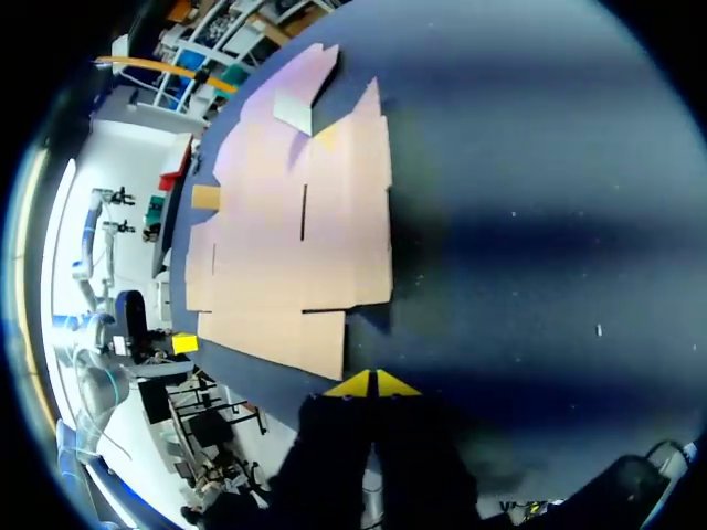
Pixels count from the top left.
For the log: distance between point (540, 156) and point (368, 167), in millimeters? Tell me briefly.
Straight-line distance, point (540, 156) to point (368, 167): 95 millimeters.
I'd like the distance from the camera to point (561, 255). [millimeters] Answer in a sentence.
From where the picture was taken, point (561, 255) is about 72 millimeters away.
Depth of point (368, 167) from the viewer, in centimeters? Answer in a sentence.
Point (368, 167) has a depth from the camera of 12.3 centimeters.
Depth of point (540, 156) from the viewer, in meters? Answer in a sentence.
Point (540, 156) is at a depth of 0.075 meters.
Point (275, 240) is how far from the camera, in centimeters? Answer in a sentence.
In camera coordinates, point (275, 240) has a depth of 16.9 centimeters.
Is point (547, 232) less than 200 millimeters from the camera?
yes
